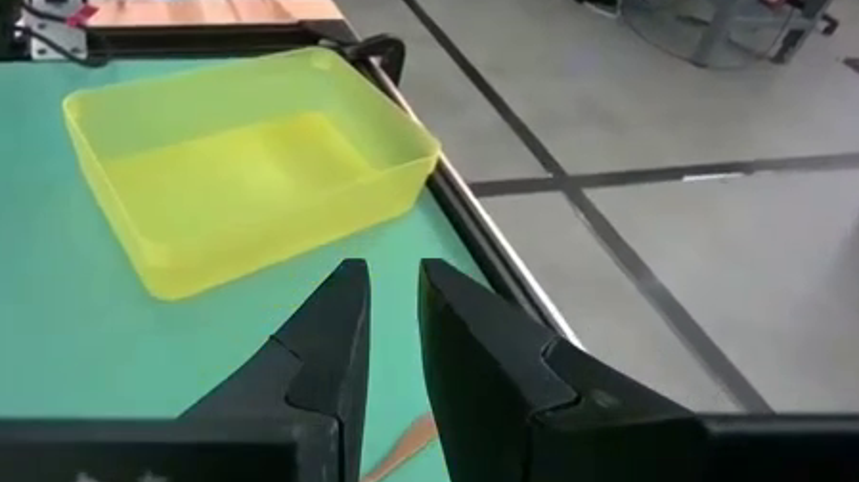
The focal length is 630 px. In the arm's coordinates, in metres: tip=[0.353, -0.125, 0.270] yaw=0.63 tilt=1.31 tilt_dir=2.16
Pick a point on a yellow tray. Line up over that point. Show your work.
Yellow tray: pixel (245, 178)
Going straight down, the gripper lands: below the image
Gap right in the image ≈ -0.064 m
Gap up in the image ≈ 0.364 m
Image right, in the arm's axes = (cos(yaw), sin(yaw)) = (cos(0.63), sin(0.63)) = (0.808, 0.589)
Image up, in the arm's axes = (-sin(yaw), cos(yaw)) = (-0.589, 0.808)
Move = gap right × image right + gap up × image up = -0.064 × (0.808, 0.589) + 0.364 × (-0.589, 0.808) = (-0.266, 0.256) m
Goal = tip + move = (0.353, -0.125) + (-0.266, 0.256) = (0.087, 0.131) m
Distance to move = √((-0.266)² + 0.256²) = 0.369 m
Already lined up (within 0.02 m)? 0.369 ≥ 0.02, so no
